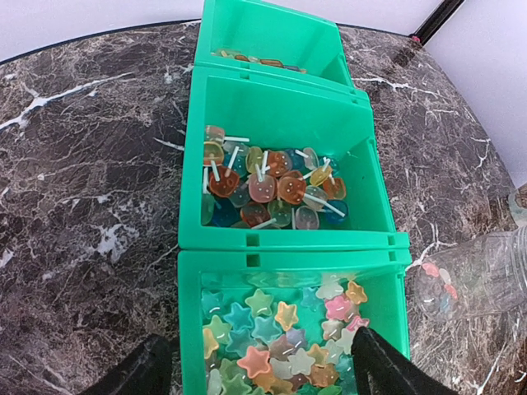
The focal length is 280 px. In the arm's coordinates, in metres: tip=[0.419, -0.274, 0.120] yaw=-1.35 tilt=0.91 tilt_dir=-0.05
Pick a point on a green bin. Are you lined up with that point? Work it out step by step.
Green bin: at (279, 240)
Spot straight below the gripper: (216, 337)
Error right in the picture ~ 0.017 m
Error up in the picture ~ 0.049 m
Picture right, in the arm's axes = (cos(yaw), sin(yaw)) = (cos(-1.35), sin(-1.35)) = (0.219, -0.976)
Picture up, in the arm's axes = (-sin(yaw), cos(yaw)) = (0.976, 0.219)
Move = error right * picture right + error up * picture up = 0.017 * (0.219, -0.976) + 0.049 * (0.976, 0.219) = (0.052, -0.006) m
New position = tip + move = (0.419, -0.274) + (0.052, -0.006) = (0.471, -0.280) m
Distance to move = sqrt(0.052**2 + (-0.006)**2) = 0.052 m
Lined up (within 0.02 m)? 0.052 >= 0.02, so no
